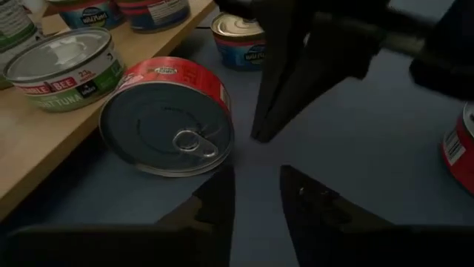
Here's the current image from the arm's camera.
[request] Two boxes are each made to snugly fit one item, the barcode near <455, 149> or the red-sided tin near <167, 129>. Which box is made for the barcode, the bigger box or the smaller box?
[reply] the smaller box
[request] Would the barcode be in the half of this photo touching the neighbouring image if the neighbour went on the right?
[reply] yes
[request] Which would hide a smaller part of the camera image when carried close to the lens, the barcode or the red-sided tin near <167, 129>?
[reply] the barcode
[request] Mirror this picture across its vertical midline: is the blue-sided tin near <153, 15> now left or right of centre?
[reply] right
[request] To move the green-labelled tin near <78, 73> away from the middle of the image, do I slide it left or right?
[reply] left
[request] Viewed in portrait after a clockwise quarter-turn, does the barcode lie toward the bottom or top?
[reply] bottom
